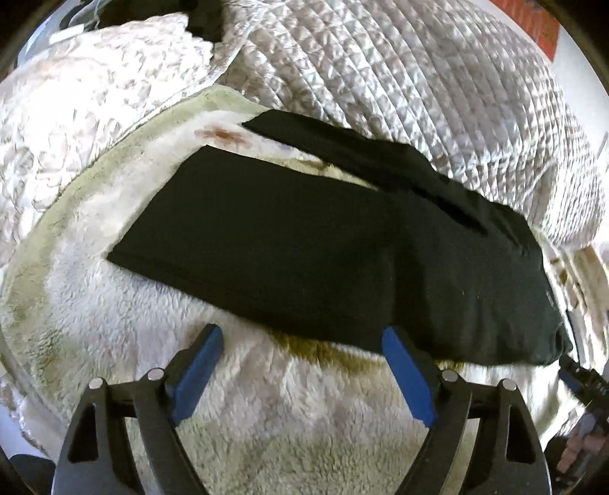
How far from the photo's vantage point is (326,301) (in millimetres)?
138

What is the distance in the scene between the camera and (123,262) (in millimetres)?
113

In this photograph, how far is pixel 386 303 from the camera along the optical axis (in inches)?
5.78

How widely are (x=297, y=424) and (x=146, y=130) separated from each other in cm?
29.1

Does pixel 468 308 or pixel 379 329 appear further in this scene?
pixel 468 308

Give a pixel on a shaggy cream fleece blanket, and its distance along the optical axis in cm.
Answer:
(297, 426), 9.3 cm

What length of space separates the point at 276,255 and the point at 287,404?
89 millimetres

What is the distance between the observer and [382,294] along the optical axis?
0.150 metres

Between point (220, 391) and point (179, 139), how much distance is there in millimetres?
233

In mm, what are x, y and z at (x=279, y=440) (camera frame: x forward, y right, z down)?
(87, -10, 85)

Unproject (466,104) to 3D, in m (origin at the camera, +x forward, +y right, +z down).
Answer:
(0.304, 0.337, -0.320)

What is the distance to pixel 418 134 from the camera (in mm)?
370

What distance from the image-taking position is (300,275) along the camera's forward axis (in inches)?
5.68

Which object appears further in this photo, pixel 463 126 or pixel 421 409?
pixel 463 126

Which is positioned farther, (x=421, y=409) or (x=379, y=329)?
(x=379, y=329)

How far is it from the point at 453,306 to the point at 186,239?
7.91 inches

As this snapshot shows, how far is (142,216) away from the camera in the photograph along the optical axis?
0.136 meters

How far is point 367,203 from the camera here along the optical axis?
8.30 inches
